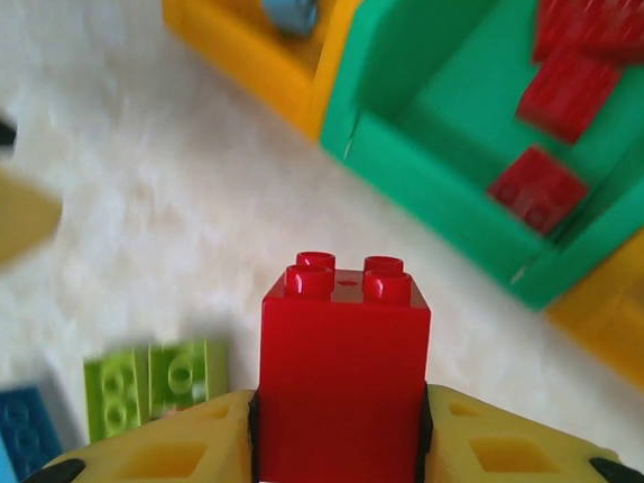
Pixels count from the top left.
greater camera distance (the point at (582, 356), the point at (152, 272)) - The point at (152, 272).
depth gap the point at (511, 343) vs the point at (384, 315) - 5 inches.
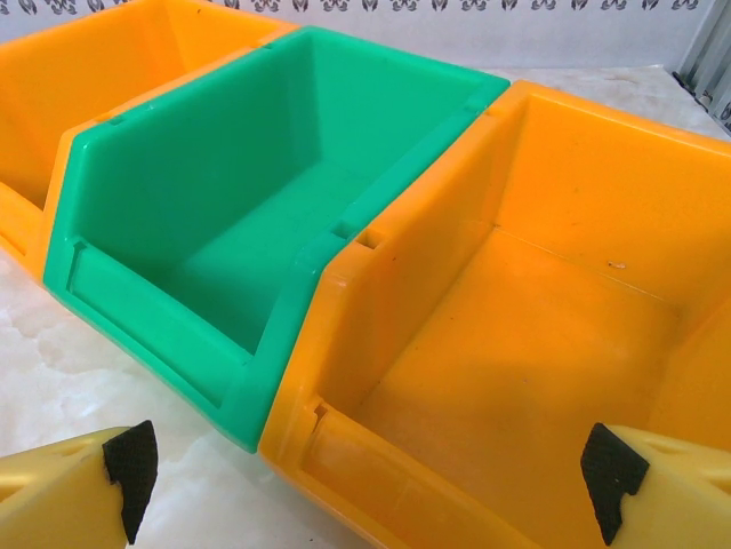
greater camera distance (the point at (671, 232), the point at (296, 496)) - The point at (671, 232).
